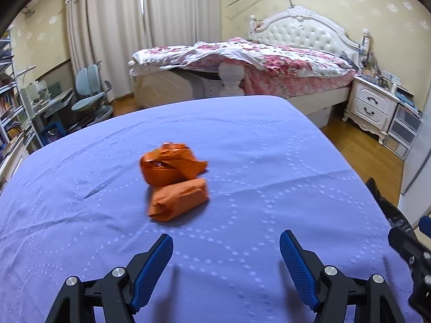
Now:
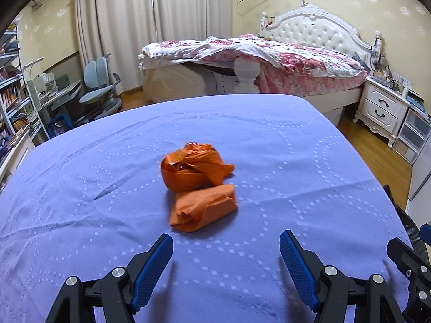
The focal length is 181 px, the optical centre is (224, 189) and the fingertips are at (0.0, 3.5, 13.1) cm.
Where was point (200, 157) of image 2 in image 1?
[173, 154]
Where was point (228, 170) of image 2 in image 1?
[201, 166]
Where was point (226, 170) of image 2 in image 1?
[199, 166]
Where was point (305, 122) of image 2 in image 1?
[281, 120]
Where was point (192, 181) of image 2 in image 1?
[167, 177]
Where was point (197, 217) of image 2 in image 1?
[170, 207]
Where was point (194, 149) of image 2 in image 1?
[169, 148]
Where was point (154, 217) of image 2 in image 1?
[136, 210]
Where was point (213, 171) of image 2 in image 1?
[186, 167]
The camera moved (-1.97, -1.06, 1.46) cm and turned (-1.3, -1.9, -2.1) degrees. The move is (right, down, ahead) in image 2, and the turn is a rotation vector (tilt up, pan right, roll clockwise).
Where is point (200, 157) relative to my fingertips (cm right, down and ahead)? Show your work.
Match in image 1: (173, 154)
Lens distortion: too large to triangulate
Depth by eye: about 13.8 cm
Right of the camera = (x - centre x) * depth / focal length = (200 - 224) * 13.8 / 181 = -1.8 cm
Down from the camera = (y - centre y) * depth / focal length = (157 - 189) * 13.8 / 181 = -2.4 cm
Offset = (right, down, depth) - fingertips = (-1.8, -2.4, 13.8) - (0.0, 3.5, 13.1) = (-1.8, -5.9, 0.7) cm
If I closed now, would that point be between the fingertips? no
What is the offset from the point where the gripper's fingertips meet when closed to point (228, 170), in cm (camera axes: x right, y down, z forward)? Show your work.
Match in image 1: (201, 166)
Lens distortion: small
With the camera's turn undone = (201, 166) rotated by (1.3, 1.9, 2.1) degrees = (208, 161)
Parallax in x = 208 - 228 = -20 px
Pixels from centre = 208 - 224 = -16 px
Depth = (focal length * move right - pixels from centre * move ahead) / parallax = (181 * (-1.97) - (-16) * 1.46) / (-20) = (-356.57 - (-23.36)) / (-20) = -333.21 / (-20) = 16.7 cm
Right of the camera = (x - centre x) * depth / focal length = (228 - 224) * 16.7 / 181 = 0.4 cm
Down from the camera = (y - centre y) * depth / focal length = (170 - 189) * 16.7 / 181 = -1.8 cm
Offset = (right, down, depth) - fingertips = (0.4, -1.8, 16.7) - (0.0, 3.5, 13.1) = (0.4, -5.3, 3.6) cm
If I closed now, would that point be between the fingertips? no
